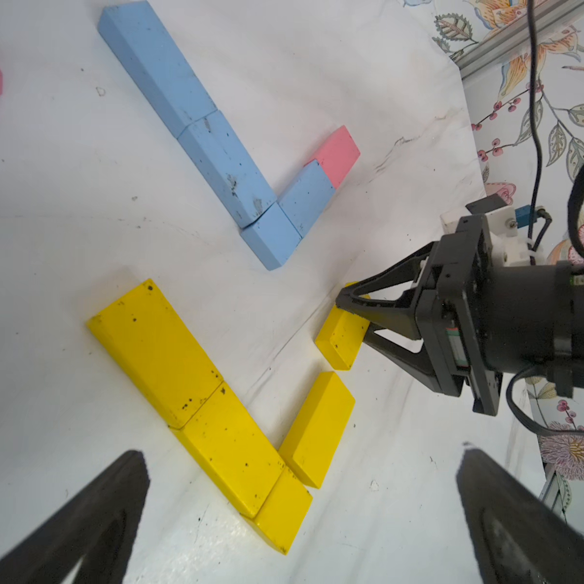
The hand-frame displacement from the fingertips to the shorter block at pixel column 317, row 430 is 0.8cm to the right, 8.0cm down and 8.2cm forward.
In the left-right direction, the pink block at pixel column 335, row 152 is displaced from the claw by 2.5cm to the right.
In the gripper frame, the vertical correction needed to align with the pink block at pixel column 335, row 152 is 5.7cm up.
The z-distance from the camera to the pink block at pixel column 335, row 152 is 27.0cm.
